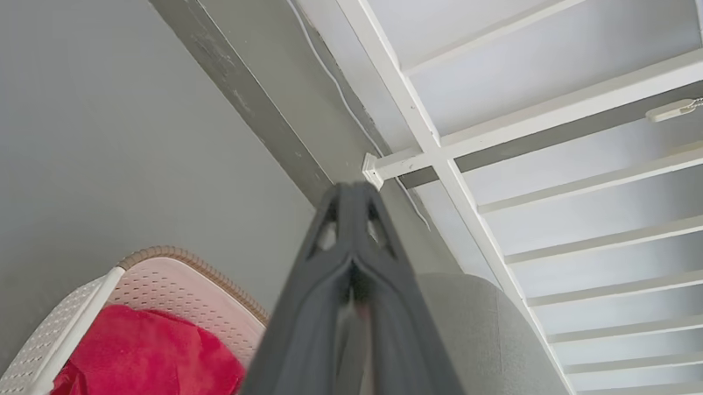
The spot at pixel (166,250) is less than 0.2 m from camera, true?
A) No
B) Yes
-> A)
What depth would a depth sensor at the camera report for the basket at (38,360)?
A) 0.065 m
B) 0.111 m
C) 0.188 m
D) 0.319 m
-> D)
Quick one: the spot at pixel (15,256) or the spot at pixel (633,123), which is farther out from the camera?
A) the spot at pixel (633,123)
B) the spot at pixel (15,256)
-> A)
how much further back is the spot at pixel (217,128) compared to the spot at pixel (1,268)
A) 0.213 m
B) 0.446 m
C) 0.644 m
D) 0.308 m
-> D)
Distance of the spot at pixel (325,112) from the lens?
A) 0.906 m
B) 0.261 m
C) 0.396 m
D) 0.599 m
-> A)
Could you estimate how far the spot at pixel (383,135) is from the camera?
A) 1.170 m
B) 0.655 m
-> A)
